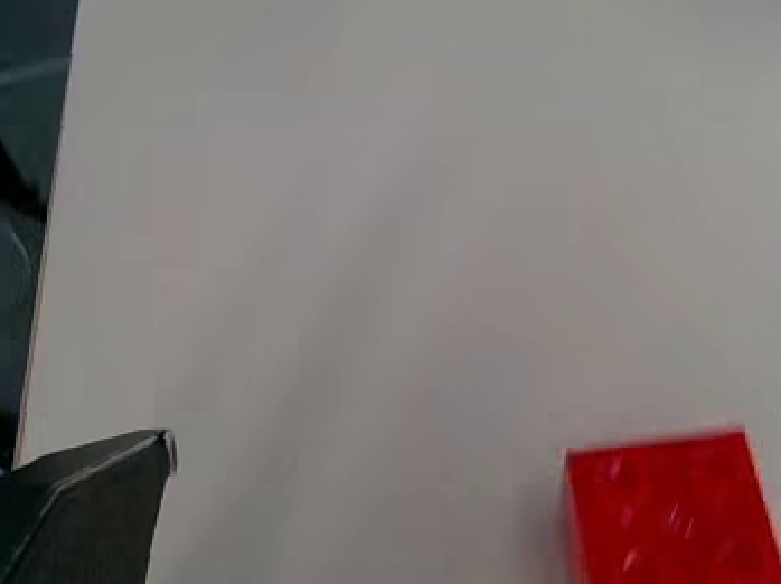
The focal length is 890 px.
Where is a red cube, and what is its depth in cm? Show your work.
Position in the image: (676, 560)
Opposite edges: (573, 559), (772, 533)
Size in pixels = sqrt((772 - 573)^2 + (559 - 533)^2) = 201 px
Physical size ≈ 3.2 cm
Depth = focal length * physical size / size in pixels = 890 * 3.2 / 201 = 14.2 cm
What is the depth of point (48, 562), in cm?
6.9
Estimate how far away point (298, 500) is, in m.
0.181
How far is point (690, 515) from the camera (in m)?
0.142
